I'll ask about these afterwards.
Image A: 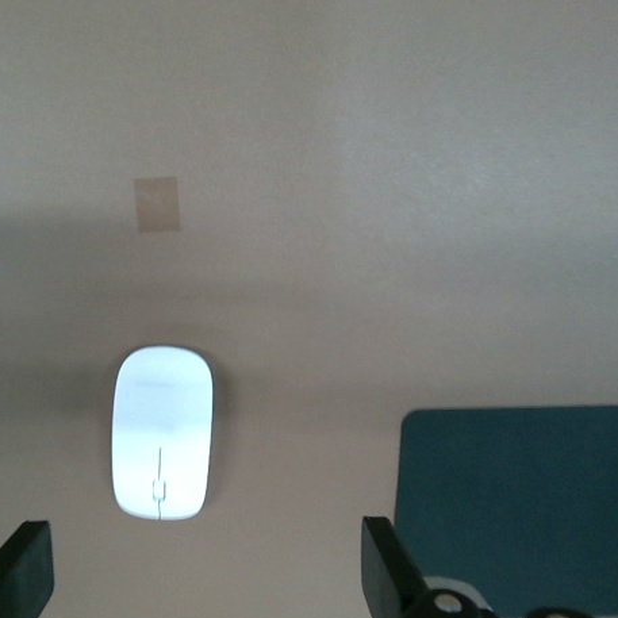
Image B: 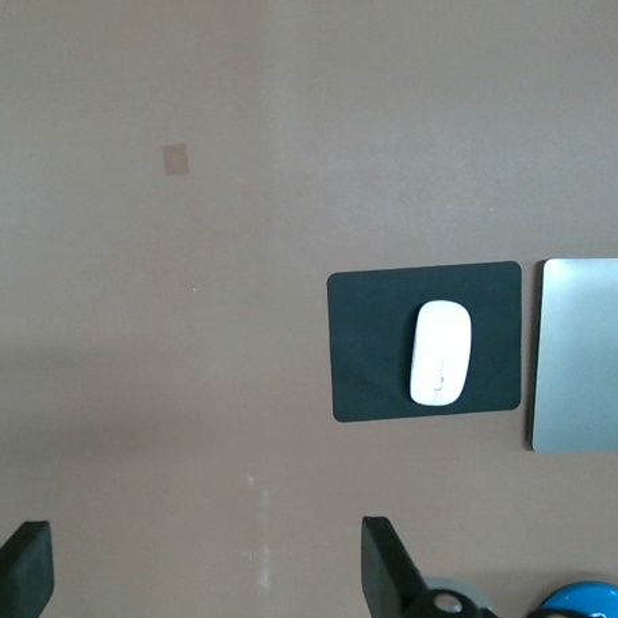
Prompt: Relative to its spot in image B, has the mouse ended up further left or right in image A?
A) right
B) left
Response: B) left

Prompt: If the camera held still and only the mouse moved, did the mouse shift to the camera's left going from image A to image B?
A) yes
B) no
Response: B) no

